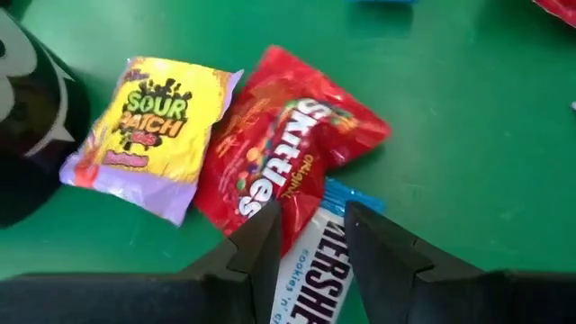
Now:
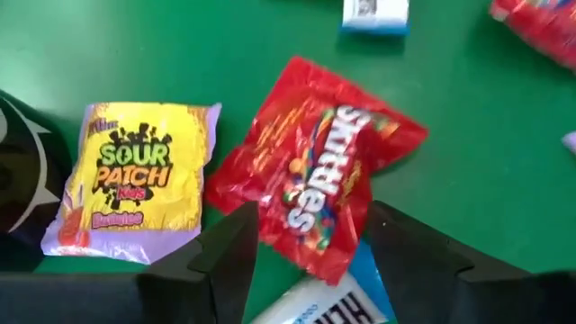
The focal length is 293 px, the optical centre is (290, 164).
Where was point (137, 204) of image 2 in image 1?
[145, 149]
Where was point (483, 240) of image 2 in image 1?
[480, 208]
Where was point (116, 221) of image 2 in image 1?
[124, 161]
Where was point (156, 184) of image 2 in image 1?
[167, 133]
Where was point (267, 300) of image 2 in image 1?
hidden
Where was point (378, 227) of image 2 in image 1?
on the gripper
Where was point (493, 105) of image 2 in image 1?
[500, 78]
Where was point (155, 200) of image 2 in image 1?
[162, 148]
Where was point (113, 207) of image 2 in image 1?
[125, 148]
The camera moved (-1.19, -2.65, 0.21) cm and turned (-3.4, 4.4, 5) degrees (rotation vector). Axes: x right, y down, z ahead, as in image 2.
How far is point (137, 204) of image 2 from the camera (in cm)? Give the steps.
In image 1: (145, 149)
Lens distortion: small
With the camera's turn undone = (145, 149) rotated by (3.4, -4.4, -5) degrees = (114, 145)
Disparity in y = 145 - 204 = -59 px
Pixels from centre = 145 - 164 = -19 px
Depth = (focal length * move down - pixels from centre * move ahead) / disparity = (293 * (-2.65) - (-19) * 0.21) / (-59) = (-776.45 - (-3.99)) / (-59) = -772.46 / (-59) = 13.1 cm
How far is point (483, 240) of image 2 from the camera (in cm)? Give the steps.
In image 1: (480, 208)
Lens distortion: small
With the camera's turn undone = (480, 208) rotated by (3.4, -4.4, -5) degrees = (451, 174)
Disparity in y = 174 - 240 = -66 px
Pixels from centre = 174 - 164 = 10 px
Depth = (focal length * move down - pixels from centre * move ahead) / disparity = (293 * (-2.65) - 10 * 0.21) / (-66) = (-776.45 - 2.1) / (-66) = -778.55 / (-66) = 11.8 cm
